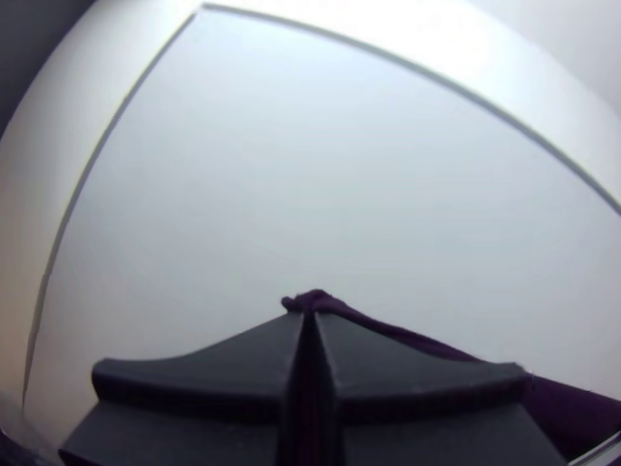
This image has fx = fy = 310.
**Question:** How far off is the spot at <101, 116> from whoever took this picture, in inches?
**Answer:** 27.2

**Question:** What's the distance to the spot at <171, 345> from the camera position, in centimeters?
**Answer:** 59.3

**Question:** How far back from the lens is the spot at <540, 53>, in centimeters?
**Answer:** 72.3

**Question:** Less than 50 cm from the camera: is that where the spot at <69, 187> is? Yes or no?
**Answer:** no

